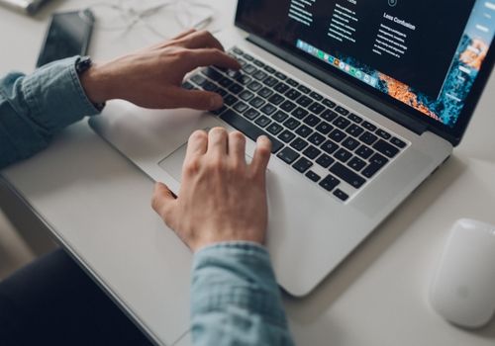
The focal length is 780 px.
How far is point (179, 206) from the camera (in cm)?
82.2
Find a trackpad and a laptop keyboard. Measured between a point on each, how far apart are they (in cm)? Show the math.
Trackpad: at (178, 162), depth: about 89.5 cm
Laptop keyboard: at (300, 125), depth: about 91.0 cm
Offset across the image: about 14.8 cm
Depth offset = 91.0 - 89.5 = 1.5 cm
Distance = sqrt(offset across the image^2 + depth offset^2) = sqrt(14.8^2 + 1.5^2) = 14.9 cm
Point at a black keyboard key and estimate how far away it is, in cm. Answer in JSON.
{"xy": [249, 129], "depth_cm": 91.5}
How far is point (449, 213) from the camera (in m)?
0.85
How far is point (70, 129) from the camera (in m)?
0.95
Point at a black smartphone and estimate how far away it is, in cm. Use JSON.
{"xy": [66, 36], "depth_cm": 106.1}
